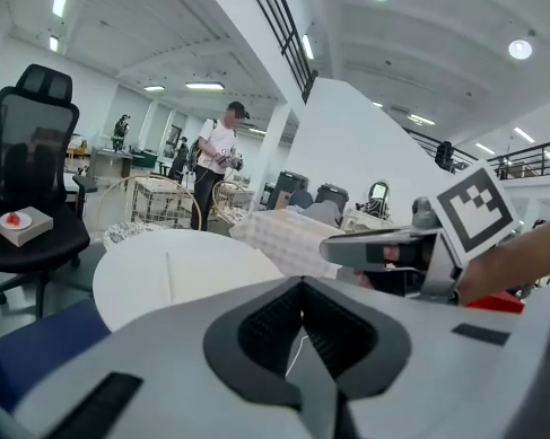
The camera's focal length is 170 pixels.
More than 0.6 m between the camera and the table located at (155,274)?
Answer: No
